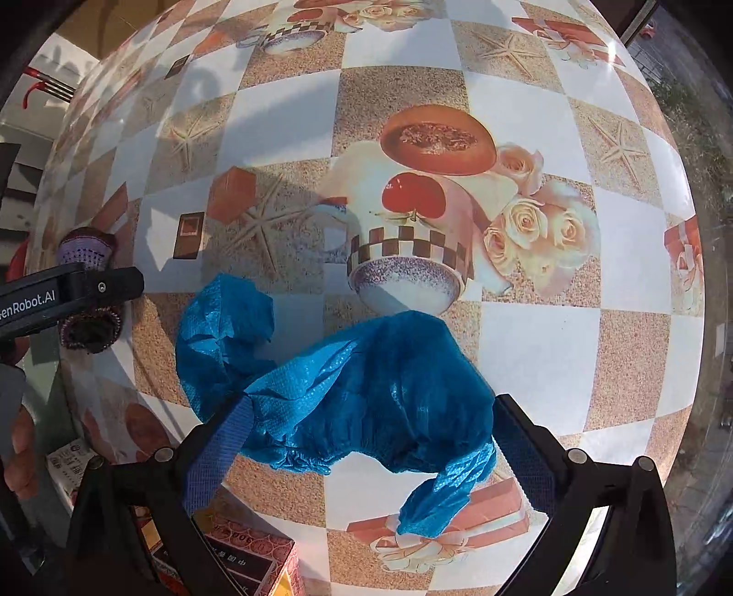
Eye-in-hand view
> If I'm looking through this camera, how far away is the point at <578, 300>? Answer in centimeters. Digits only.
10.4
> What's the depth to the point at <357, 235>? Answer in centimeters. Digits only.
11.4
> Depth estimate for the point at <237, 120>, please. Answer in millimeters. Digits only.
119
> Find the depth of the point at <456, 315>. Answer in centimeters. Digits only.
11.1
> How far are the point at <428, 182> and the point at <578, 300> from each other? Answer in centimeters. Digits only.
8.7
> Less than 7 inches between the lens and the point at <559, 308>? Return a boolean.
true
